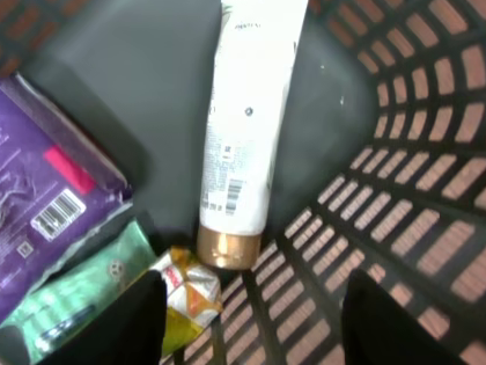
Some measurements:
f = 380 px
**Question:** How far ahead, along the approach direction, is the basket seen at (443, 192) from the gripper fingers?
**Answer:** It's 8.6 cm.

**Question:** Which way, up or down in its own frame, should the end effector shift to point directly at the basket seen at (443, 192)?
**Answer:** Go down.

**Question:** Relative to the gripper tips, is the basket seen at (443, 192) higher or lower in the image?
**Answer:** The basket seen at (443, 192) is higher in the image.

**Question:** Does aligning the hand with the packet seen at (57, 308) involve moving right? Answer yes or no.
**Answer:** no

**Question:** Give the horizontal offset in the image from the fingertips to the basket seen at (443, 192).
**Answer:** Maybe 9.6 cm to the right.

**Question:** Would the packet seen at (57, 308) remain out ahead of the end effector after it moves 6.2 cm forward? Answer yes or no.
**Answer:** yes

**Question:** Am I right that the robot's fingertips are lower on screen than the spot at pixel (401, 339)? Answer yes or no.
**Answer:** No.

